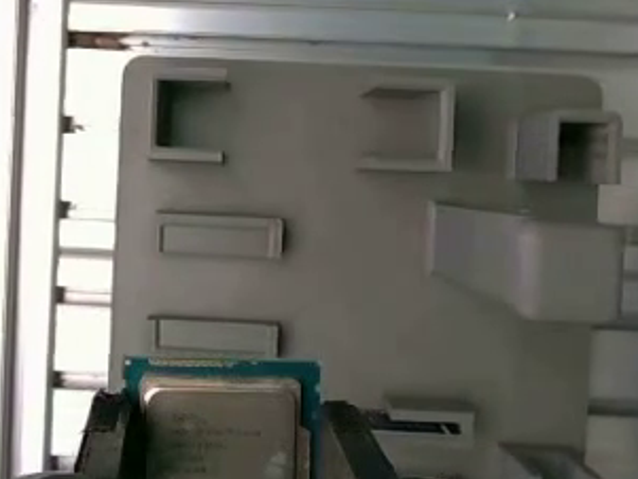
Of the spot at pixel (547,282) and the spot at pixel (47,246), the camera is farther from the spot at pixel (47,246).
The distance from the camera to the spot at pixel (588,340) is 40.7cm.
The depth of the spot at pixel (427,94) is 36.6cm.
